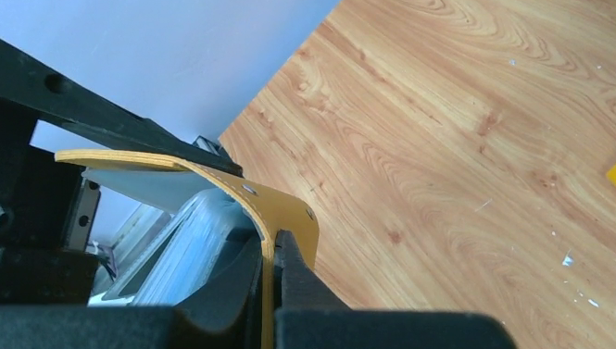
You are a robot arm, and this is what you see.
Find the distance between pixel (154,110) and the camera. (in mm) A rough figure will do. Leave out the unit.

629

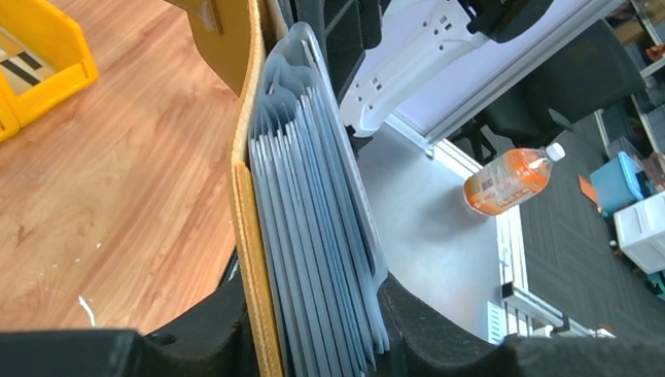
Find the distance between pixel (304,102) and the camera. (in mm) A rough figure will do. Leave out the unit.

86

